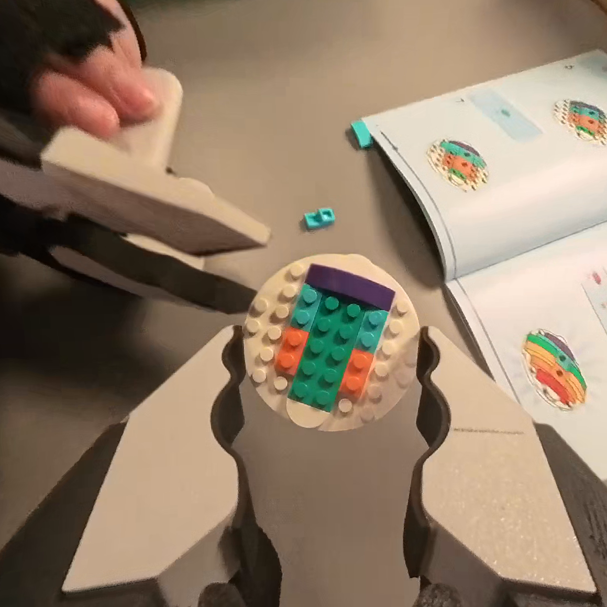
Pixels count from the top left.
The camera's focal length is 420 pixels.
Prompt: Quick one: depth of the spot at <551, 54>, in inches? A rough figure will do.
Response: Somewhere near 12 in.

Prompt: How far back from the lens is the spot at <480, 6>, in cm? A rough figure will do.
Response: The depth is 32 cm.

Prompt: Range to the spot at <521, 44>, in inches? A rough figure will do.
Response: I'd say 12 in.

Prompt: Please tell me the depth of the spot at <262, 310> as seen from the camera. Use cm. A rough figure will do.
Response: About 15 cm from the camera.

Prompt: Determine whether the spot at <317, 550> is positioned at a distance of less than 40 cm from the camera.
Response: Yep

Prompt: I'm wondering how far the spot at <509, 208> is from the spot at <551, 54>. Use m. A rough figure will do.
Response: Approximately 0.14 m.

